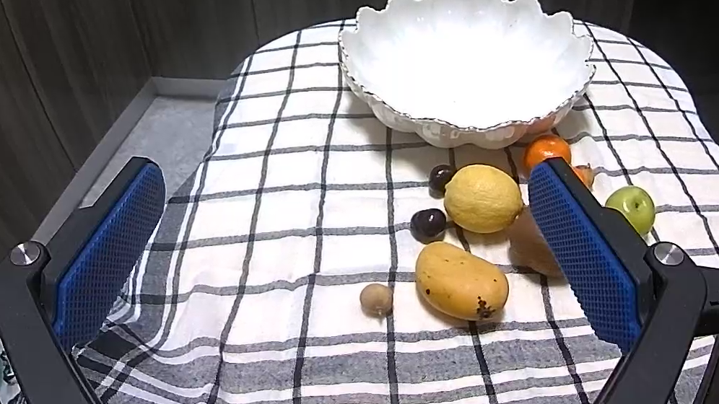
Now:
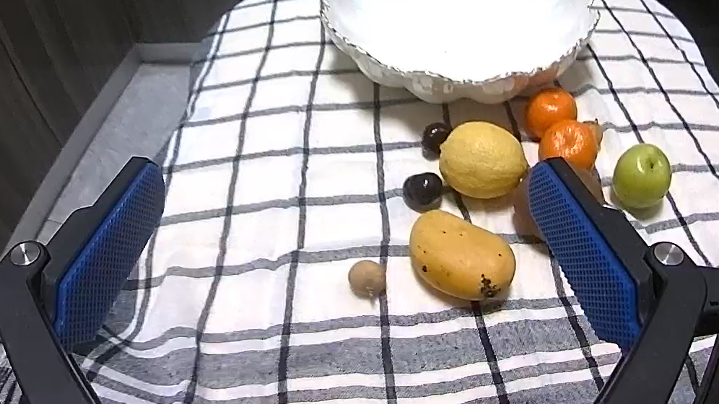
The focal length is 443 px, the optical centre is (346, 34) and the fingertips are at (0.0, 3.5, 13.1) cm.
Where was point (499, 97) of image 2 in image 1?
[500, 143]
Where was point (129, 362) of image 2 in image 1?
[157, 367]
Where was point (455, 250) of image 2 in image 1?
[456, 275]
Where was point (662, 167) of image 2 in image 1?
[646, 207]
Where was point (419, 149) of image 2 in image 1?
[426, 188]
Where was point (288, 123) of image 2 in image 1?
[307, 161]
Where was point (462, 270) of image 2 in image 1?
[461, 293]
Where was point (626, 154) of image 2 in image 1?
[614, 195]
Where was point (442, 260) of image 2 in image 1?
[444, 283]
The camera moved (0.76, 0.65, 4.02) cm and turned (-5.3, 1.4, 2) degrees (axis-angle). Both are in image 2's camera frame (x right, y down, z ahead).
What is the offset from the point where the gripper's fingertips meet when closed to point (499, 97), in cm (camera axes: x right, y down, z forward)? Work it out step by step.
Match in image 1: (500, 143)
Lens distortion: too large to triangulate
Depth by eye: about 34.4 cm
Right of the camera: about 12.5 cm
Down from the camera: about 5.1 cm
From the fingertips = (right, down, depth) - fingertips = (12.5, 5.1, 34.4) - (0.0, 3.5, 13.1) = (12.5, 1.6, 21.3) cm
Between the fingers? no
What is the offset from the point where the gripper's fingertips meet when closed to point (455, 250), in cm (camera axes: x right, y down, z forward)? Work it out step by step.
Match in image 1: (456, 275)
Lens distortion: too large to triangulate
Depth by eye: about 23.4 cm
Right of the camera: about 6.4 cm
Down from the camera: about 12.8 cm
From the fingertips = (right, down, depth) - fingertips = (6.4, 12.8, 23.4) - (0.0, 3.5, 13.1) = (6.4, 9.3, 10.3) cm
Between the fingers? no
